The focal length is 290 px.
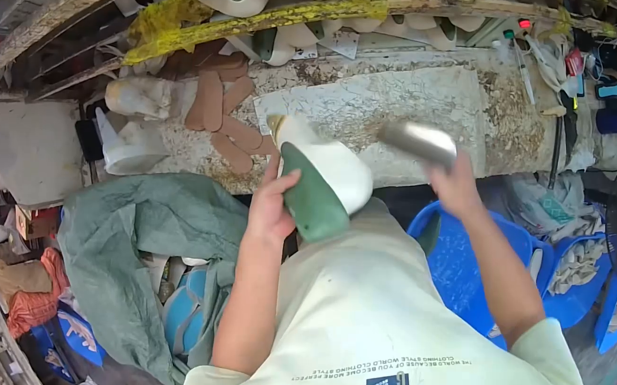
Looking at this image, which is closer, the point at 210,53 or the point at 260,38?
the point at 260,38

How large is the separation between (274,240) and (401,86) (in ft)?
1.593

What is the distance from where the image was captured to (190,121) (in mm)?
731

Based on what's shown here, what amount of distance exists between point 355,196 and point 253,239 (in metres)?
0.164

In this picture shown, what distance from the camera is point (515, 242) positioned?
0.823 m

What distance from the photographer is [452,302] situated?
3.175 feet

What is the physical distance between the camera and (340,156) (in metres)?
0.445

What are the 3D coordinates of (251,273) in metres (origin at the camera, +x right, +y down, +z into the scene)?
(-0.081, 0.121, 0.413)

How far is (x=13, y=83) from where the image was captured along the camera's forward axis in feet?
1.612

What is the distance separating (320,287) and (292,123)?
0.915ft

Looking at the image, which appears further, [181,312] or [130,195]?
[181,312]

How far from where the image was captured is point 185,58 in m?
0.701

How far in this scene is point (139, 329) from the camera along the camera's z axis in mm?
642

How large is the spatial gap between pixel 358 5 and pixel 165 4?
1.145 ft

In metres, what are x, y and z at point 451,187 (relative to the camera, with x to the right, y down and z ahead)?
(0.207, -0.003, 0.382)

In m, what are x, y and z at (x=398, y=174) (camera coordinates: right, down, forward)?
(0.221, -0.041, 0.691)

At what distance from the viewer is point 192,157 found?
2.497 feet

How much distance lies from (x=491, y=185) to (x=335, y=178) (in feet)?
3.283

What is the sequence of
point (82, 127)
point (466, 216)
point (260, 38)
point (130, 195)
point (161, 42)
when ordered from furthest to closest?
point (82, 127), point (130, 195), point (260, 38), point (161, 42), point (466, 216)

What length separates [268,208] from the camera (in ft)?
1.394

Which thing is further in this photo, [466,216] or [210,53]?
[210,53]

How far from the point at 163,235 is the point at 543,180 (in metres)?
1.245

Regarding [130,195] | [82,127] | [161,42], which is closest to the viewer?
[161,42]
